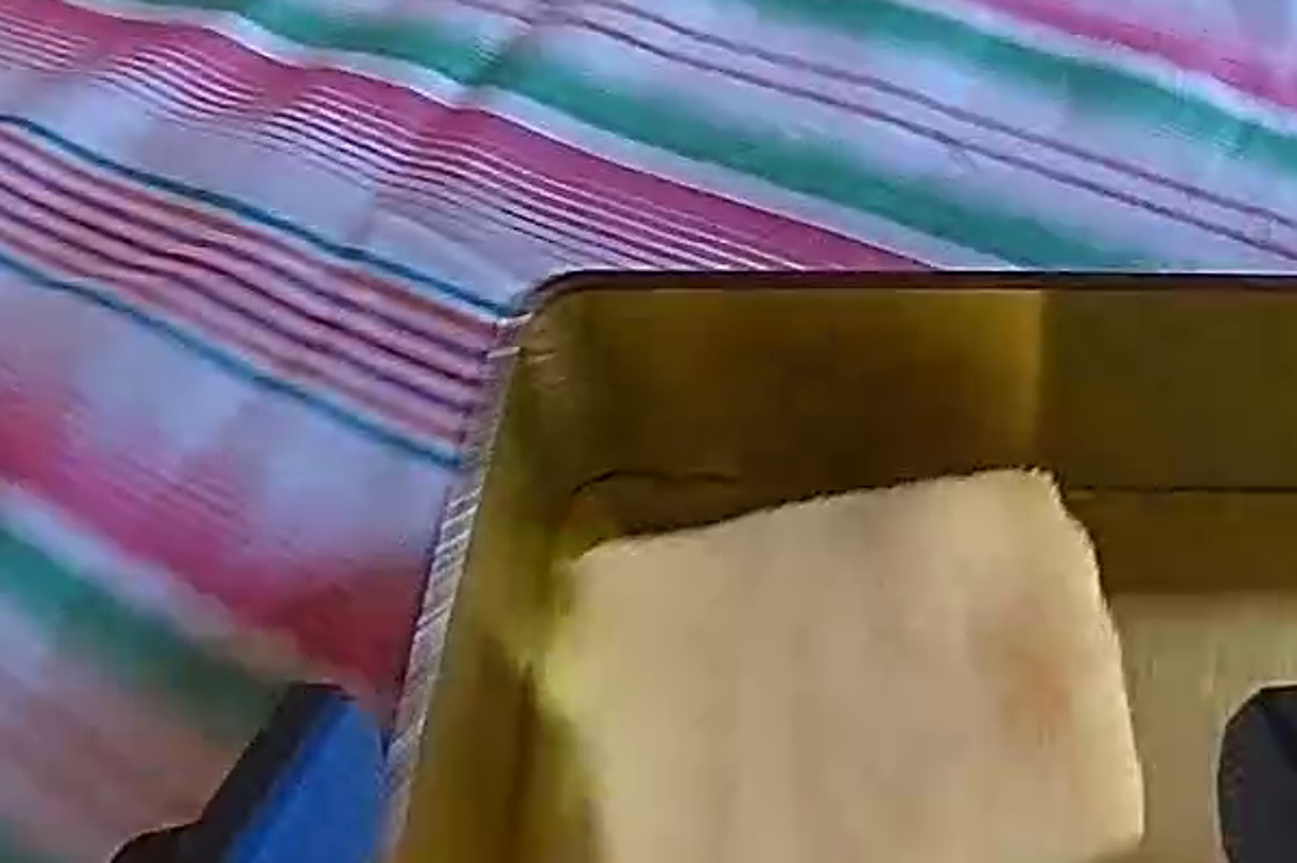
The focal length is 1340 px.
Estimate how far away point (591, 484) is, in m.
0.20
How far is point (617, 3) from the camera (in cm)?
27.9
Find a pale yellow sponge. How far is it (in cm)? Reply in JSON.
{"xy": [859, 731], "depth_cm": 15.2}
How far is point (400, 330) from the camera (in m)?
0.23
